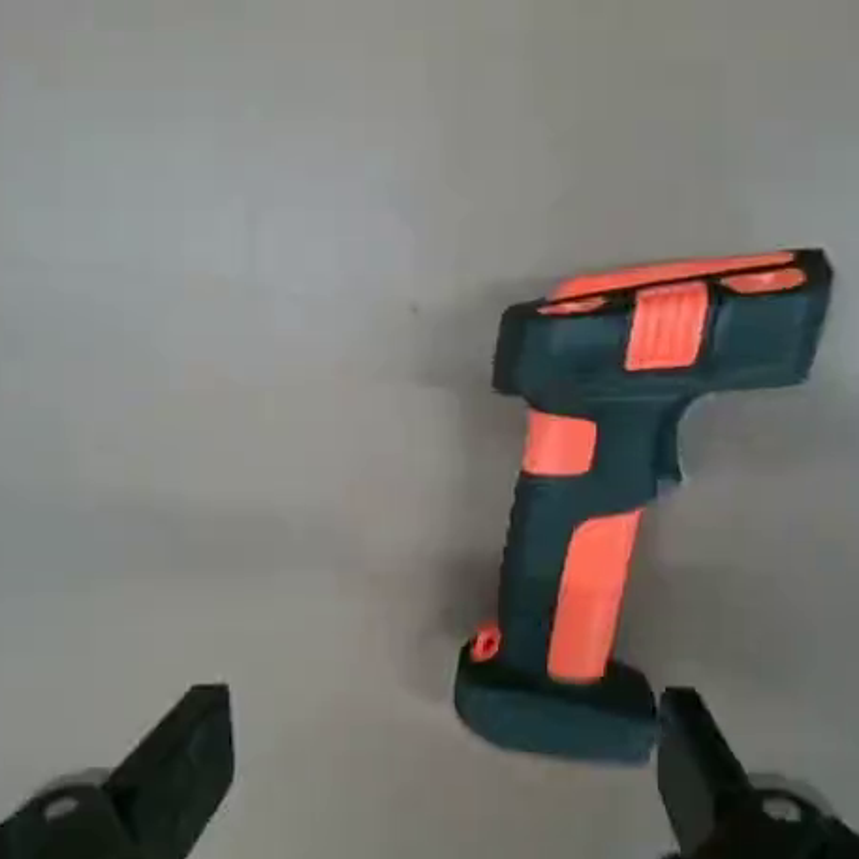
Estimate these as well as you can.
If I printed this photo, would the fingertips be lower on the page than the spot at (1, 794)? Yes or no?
no

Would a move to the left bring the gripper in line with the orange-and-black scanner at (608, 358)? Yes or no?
no

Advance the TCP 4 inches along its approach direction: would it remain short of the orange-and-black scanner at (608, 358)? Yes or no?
no

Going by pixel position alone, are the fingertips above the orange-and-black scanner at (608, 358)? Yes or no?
no

